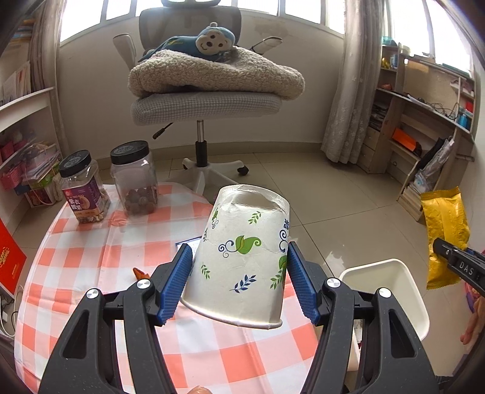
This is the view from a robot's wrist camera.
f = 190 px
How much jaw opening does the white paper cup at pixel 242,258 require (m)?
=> 0.051 metres or so.
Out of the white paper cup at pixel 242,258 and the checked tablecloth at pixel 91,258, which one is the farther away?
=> Looks like the checked tablecloth.
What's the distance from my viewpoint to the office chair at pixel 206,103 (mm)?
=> Around 418 millimetres.
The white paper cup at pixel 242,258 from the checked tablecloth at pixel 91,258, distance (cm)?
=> That's roughly 38.5 centimetres.
